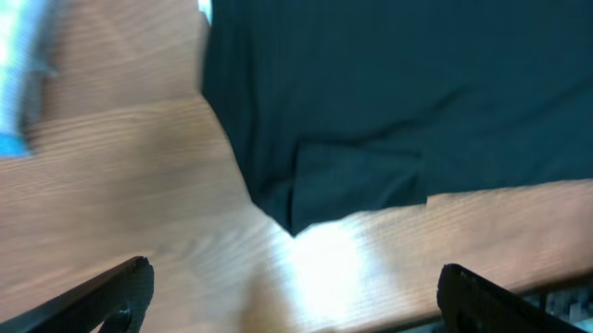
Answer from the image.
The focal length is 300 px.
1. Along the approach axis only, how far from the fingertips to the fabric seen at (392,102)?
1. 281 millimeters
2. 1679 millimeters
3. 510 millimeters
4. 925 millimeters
1
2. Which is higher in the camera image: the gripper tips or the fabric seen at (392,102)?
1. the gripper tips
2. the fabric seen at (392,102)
2
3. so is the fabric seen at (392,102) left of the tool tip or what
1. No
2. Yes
1
